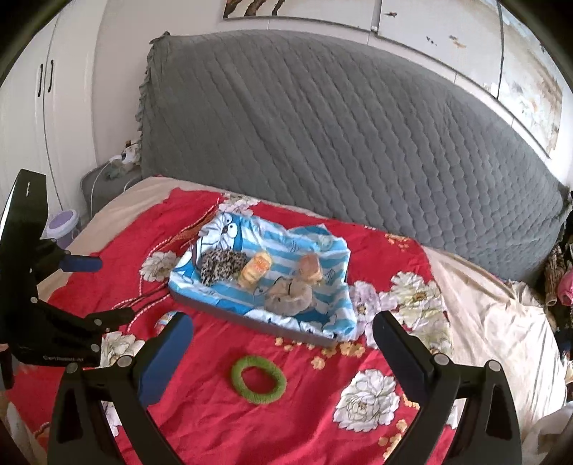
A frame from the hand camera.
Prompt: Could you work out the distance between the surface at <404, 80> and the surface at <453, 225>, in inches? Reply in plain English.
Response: The 3D distance between the surface at <404, 80> and the surface at <453, 225> comes to 19.8 inches.

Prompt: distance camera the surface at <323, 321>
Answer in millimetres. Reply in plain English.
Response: Looking through the camera, the surface at <323, 321> is about 354 millimetres away.

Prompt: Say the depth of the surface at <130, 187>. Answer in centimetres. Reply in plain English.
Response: Looking through the camera, the surface at <130, 187> is about 64.9 centimetres away.

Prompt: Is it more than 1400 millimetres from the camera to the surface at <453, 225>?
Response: no

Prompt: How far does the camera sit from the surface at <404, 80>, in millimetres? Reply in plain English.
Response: The depth of the surface at <404, 80> is 420 millimetres.

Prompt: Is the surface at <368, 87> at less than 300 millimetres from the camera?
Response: no

